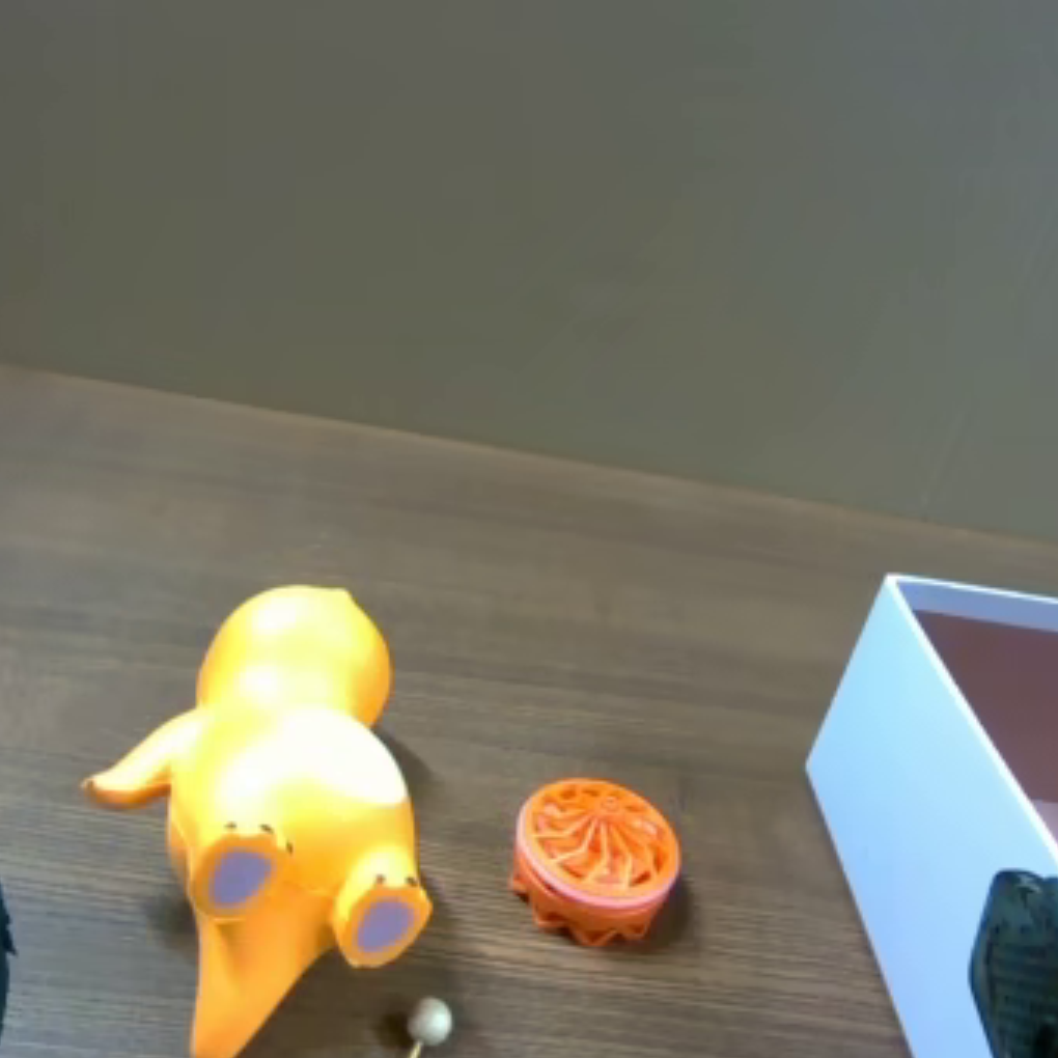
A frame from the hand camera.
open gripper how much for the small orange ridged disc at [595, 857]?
5.2 cm

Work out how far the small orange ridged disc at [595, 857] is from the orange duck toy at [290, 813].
10.8 cm

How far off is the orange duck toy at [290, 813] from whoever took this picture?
24.3 cm

